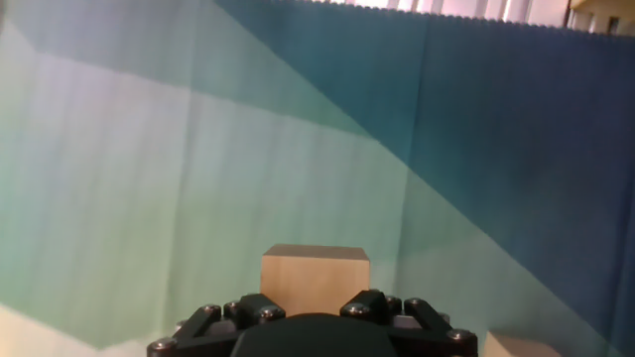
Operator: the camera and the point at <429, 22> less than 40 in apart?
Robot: yep
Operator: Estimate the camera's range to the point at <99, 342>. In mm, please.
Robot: 438 mm
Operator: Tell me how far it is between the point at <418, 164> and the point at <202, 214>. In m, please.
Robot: 0.211 m
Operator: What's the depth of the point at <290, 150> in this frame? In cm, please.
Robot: 42.6 cm
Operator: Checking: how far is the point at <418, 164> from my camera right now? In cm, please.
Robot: 42.2 cm
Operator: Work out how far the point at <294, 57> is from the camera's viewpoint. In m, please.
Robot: 0.423 m
